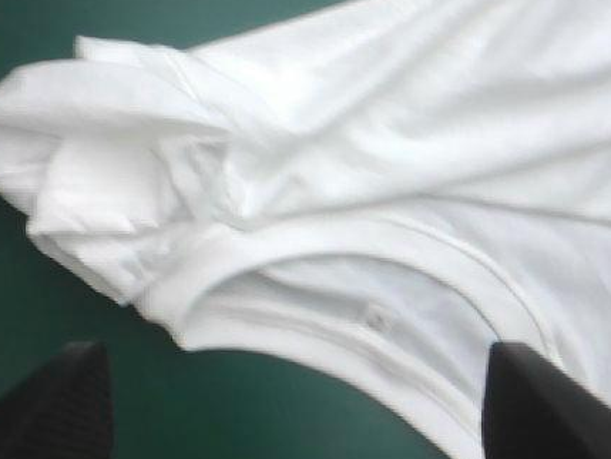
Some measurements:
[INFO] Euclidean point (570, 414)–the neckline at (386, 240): 241 mm.
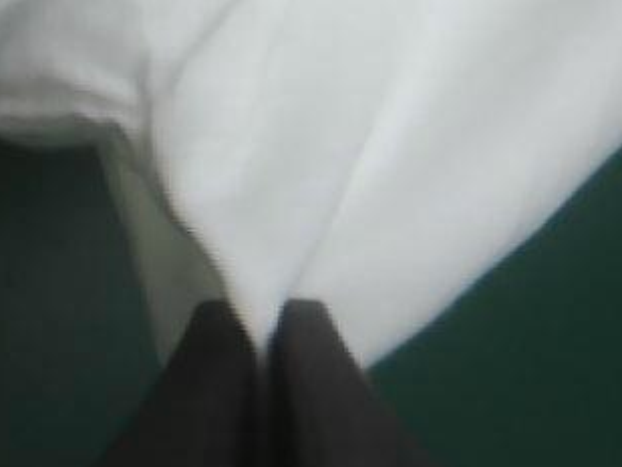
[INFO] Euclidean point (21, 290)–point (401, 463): 187 mm.
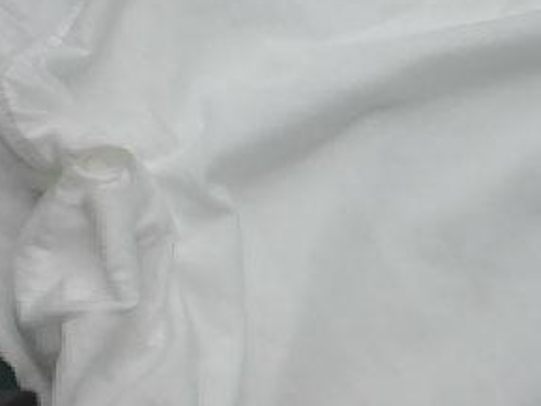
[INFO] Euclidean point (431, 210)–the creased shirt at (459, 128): 37 mm.
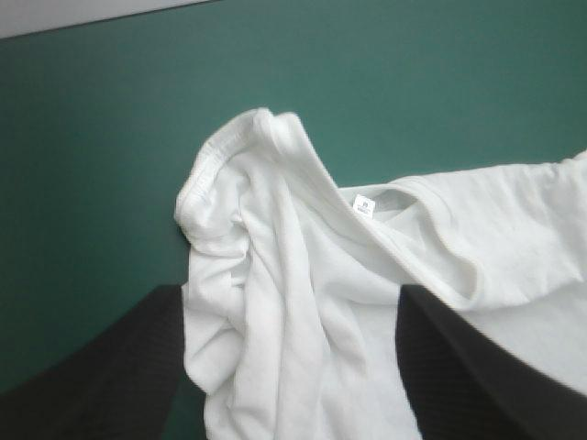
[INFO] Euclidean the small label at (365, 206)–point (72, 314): 206 mm.
